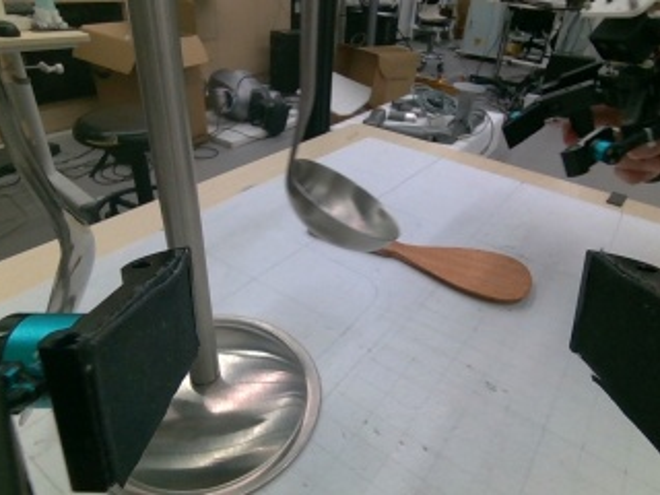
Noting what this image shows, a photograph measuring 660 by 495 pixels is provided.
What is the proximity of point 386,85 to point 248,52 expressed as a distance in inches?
40.69

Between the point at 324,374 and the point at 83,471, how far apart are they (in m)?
0.26

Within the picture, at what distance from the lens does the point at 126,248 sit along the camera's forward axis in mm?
431

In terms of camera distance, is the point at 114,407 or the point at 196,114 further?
the point at 196,114

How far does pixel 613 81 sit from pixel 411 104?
2.22 meters

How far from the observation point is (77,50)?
7.126 feet

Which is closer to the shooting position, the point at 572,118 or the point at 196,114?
the point at 572,118

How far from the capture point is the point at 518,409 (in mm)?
296

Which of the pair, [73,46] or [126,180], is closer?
[73,46]

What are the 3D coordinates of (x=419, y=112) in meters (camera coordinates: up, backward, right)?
(0.701, -2.312, 0.467)

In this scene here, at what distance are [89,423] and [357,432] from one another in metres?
0.24

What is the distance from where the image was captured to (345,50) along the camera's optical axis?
9.185 ft

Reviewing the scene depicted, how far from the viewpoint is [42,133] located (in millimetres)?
1736

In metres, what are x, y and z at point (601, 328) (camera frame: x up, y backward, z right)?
(-0.016, -0.085, 0.053)

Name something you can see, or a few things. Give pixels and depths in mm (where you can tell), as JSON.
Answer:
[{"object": "steel utensil rack", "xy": [213, 411], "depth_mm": 272}, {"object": "ladle", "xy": [341, 207]}]

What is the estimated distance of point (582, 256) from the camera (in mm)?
462

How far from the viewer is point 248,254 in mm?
431

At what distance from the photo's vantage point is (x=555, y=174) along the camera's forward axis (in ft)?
7.57
